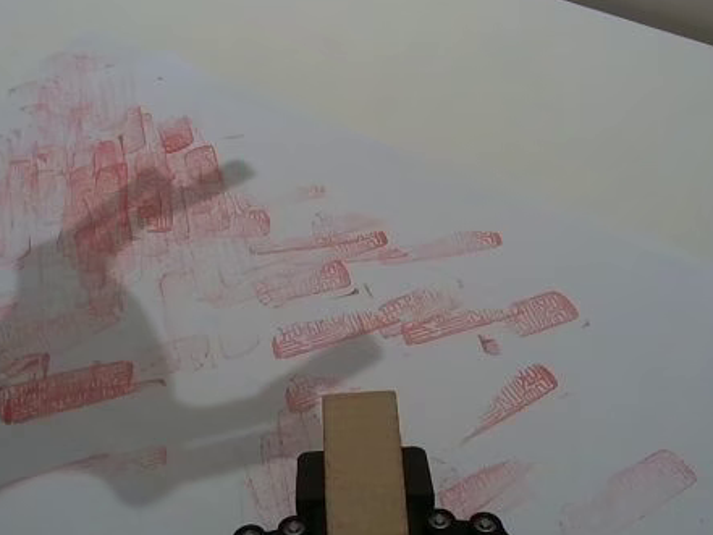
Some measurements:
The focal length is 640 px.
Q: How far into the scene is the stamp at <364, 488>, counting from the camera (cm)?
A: Roughly 14.4 centimeters from the viewpoint.
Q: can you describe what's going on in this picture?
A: a black gripper is holding a tan block at the bottom of the view, above a white area covered in red printed marks. many of the marks are smeared or patterned with fine lines, and they're most crowded at the upper left. a dark shadow, probably from the robot, falls across the left side.
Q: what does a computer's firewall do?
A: filters network traffic to block unwanted connections
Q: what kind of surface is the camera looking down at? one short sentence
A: it's a flat, pale surface with what looks like a big white sheet laid on it.
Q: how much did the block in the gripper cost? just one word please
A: unknown
